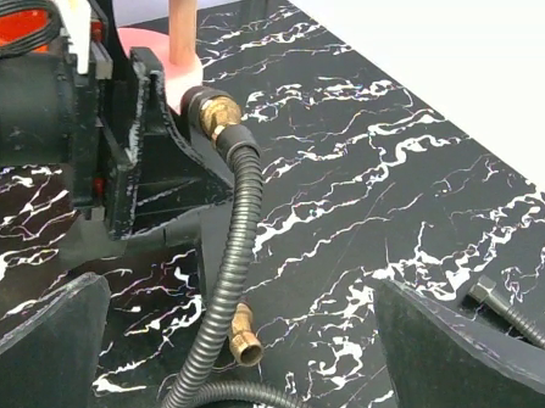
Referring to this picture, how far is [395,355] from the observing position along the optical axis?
5.04 inches

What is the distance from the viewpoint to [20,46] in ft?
0.728

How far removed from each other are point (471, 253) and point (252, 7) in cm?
49.6

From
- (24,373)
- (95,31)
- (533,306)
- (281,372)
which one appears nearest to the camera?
(24,373)

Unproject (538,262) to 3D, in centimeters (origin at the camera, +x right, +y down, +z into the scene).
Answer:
(25.5, 5.7, 47.1)

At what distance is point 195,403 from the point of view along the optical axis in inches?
12.85

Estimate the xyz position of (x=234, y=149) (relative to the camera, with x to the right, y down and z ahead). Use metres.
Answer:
(-0.021, -0.029, 0.260)

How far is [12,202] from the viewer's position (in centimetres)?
42.5

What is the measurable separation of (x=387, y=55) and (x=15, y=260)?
52.3 cm

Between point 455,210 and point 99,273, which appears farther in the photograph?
point 455,210

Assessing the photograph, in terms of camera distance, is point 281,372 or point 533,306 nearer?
point 281,372

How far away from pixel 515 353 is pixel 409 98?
0.583 metres

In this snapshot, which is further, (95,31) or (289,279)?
(289,279)

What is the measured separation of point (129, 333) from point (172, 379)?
5.0cm

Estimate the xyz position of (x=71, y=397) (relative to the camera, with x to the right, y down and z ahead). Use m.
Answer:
(-0.052, 0.050, 0.117)

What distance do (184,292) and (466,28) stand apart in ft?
1.413

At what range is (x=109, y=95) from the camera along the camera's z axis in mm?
230

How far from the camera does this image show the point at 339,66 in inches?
25.98

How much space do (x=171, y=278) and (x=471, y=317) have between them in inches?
10.21

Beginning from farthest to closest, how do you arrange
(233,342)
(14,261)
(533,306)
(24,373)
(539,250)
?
(539,250) → (533,306) → (14,261) → (233,342) → (24,373)

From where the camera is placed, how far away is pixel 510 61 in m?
0.532

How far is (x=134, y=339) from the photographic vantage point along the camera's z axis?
14.01 inches

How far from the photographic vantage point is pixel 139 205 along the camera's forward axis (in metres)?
0.257
